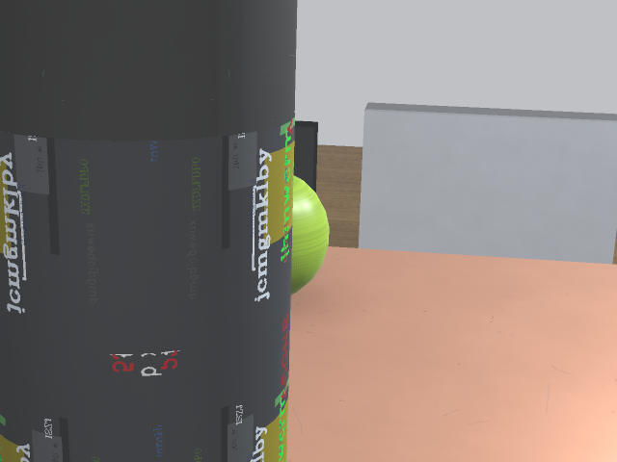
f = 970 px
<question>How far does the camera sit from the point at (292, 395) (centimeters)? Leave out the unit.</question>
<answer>44.6</answer>
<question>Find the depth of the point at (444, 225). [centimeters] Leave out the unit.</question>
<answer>249.6</answer>
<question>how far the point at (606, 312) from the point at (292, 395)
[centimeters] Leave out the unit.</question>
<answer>21.5</answer>
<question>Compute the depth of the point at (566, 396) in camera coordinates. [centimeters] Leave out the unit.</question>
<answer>45.2</answer>
